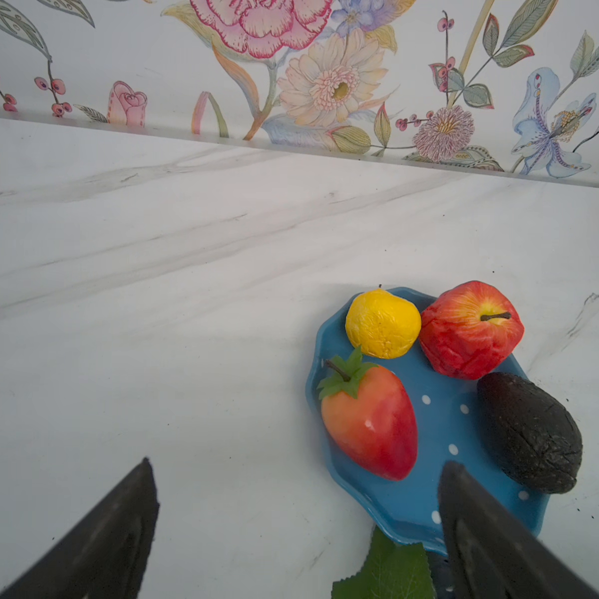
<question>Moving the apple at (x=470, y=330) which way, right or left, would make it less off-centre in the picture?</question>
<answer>left</answer>
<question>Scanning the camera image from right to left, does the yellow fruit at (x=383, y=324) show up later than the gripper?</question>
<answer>no</answer>
